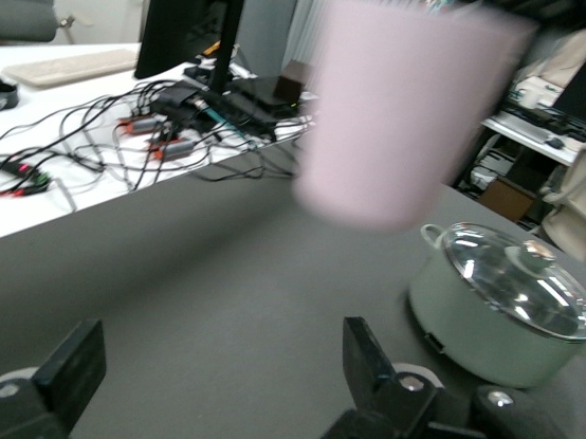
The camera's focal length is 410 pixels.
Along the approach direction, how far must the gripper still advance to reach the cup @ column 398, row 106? 4.2 cm
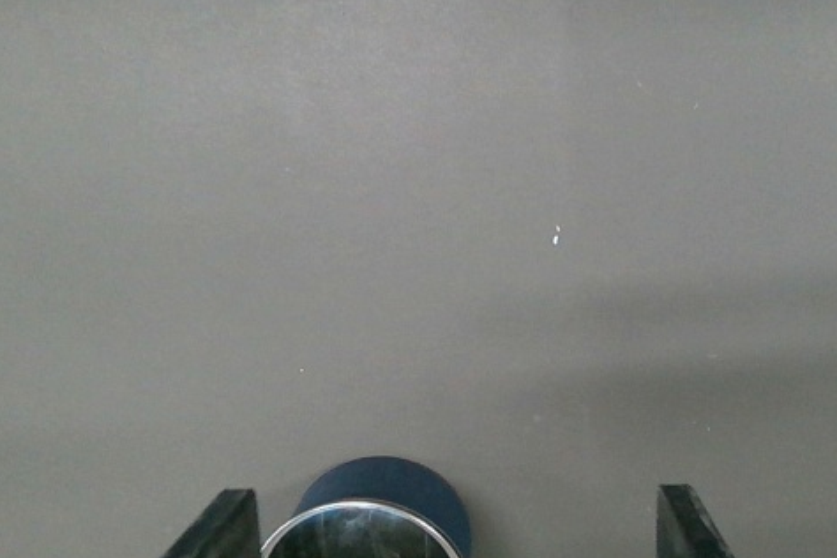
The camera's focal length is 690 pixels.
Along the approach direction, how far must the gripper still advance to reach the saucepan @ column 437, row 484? 41.0 cm
